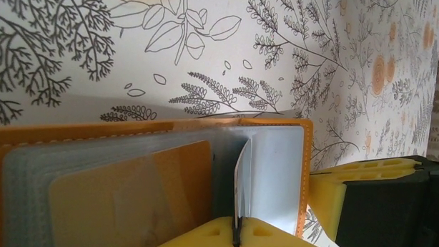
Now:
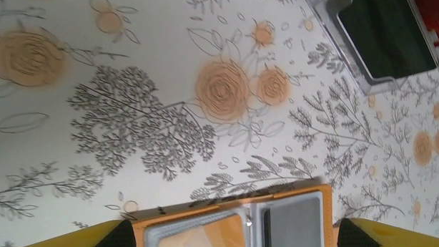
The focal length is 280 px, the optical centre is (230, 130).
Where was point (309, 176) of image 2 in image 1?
[274, 109]
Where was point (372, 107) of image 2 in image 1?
[343, 15]
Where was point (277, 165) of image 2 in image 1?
[231, 90]
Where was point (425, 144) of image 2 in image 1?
[380, 71]
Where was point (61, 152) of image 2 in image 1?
out of view
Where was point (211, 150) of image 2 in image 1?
[108, 57]
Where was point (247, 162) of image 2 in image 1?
[182, 84]
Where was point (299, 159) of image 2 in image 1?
[262, 82]
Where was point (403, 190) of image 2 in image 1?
[360, 123]
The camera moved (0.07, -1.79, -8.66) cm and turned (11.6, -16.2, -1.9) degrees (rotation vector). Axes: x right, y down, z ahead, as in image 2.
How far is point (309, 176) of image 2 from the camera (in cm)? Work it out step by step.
Match in image 1: (274, 109)
Lens distortion: small
Without the rotation = (274, 109) rotated by (-11.6, 16.2, 1.9) degrees = (362, 170)
Shift in x = 362 - 309 = 53 px
Pixels from centre = 362 - 230 = 132 px
Depth = (focal length * move right - pixels from centre * move ahead) / shift = (280 * 0.07 - 132 * (-8.66)) / 53 = (19.6 - (-1143.12)) / 53 = 1162.72 / 53 = 21.9 cm
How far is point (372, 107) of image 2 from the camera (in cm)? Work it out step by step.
Match in image 1: (343, 15)
Lens distortion: small
Without the rotation = (343, 15) rotated by (-11.6, 16.2, 1.9) degrees = (442, 69)
Shift in x = 442 - 372 = 70 px
Pixels from centre = 442 - 230 = 212 px
Depth = (focal length * move right - pixels from centre * move ahead) / shift = (280 * 0.07 - 212 * (-8.66)) / 70 = (19.6 - (-1835.92)) / 70 = 1855.52 / 70 = 26.5 cm
